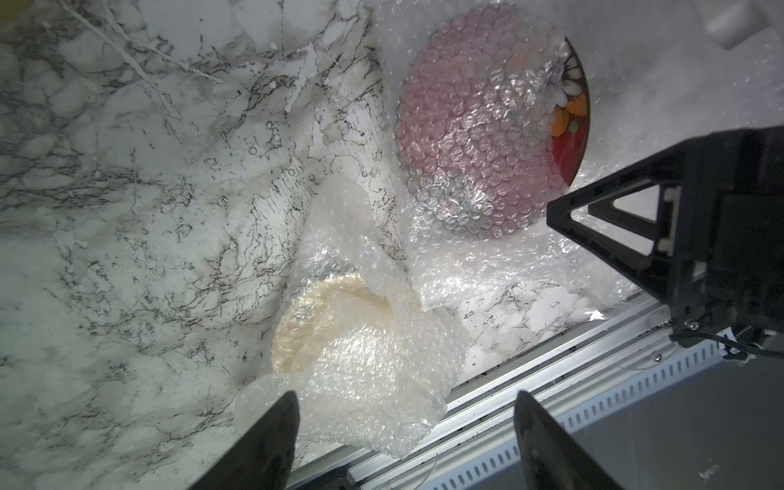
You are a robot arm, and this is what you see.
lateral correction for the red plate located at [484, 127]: right
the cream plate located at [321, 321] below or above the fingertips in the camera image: above
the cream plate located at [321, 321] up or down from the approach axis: down
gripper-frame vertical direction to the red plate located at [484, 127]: up
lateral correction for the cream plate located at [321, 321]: left
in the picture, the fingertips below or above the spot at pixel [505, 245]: below
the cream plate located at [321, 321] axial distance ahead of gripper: 11.7 cm
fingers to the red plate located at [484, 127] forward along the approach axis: 16.4 cm
